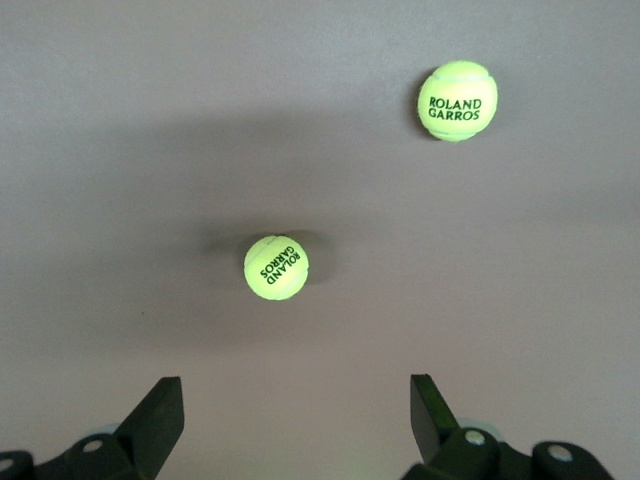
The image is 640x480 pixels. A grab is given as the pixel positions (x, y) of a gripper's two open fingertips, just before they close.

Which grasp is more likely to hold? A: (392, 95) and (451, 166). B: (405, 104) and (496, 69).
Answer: B

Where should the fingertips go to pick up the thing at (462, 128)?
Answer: [[443, 151], [464, 47]]

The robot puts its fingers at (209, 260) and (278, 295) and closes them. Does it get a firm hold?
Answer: No

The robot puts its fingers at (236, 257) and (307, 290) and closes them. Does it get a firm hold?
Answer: Yes

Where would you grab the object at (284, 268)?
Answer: [[236, 254], [316, 275]]

